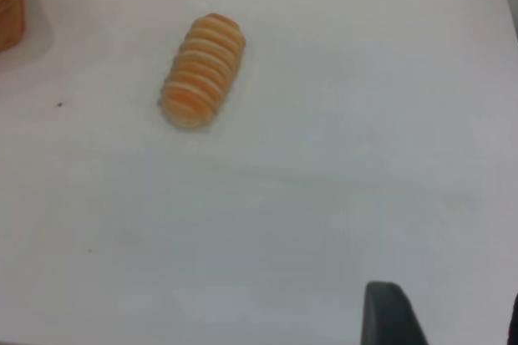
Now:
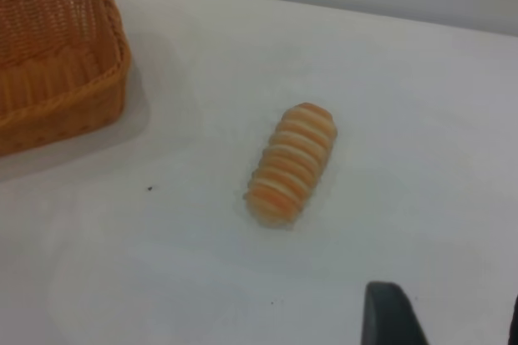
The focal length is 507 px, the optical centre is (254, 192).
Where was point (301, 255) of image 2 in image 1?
[219, 155]
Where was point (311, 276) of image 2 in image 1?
[230, 172]
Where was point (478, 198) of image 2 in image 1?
[376, 95]
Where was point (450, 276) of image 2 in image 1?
[356, 162]
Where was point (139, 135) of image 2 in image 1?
[44, 55]
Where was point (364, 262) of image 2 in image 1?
[279, 156]
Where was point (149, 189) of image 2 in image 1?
[59, 105]
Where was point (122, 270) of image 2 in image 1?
[38, 181]
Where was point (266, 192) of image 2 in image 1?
[180, 94]
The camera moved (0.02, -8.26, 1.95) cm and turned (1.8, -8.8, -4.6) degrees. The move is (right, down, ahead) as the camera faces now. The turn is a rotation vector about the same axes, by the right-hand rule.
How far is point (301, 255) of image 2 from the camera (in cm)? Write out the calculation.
Match in image 1: (219, 155)
Lens distortion: small
With the camera's turn undone = (219, 155) rotated by (-1.8, 8.8, 4.6) degrees = (299, 171)
Shift in y = 171 - 255 = -84 px
Pixels from centre = 171 - 192 = -21 px
Depth = (focal length * move down - pixels from centre * move ahead) / shift = (507 * (-8.26) - (-21) * 1.95) / (-84) = (-4187.82 - (-40.95)) / (-84) = -4146.87 / (-84) = 49.4 cm
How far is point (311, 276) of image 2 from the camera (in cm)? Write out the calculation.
Match in image 1: (230, 172)
Lens distortion: small
With the camera's turn undone = (230, 172) rotated by (-1.8, 8.8, 4.6) degrees = (309, 189)
Shift in y = 189 - 276 = -87 px
Pixels from centre = 189 - 192 = -3 px
Depth = (focal length * move down - pixels from centre * move ahead) / shift = (507 * (-8.26) - (-3) * 1.95) / (-87) = (-4187.82 - (-5.85)) / (-87) = -4181.97 / (-87) = 48.1 cm
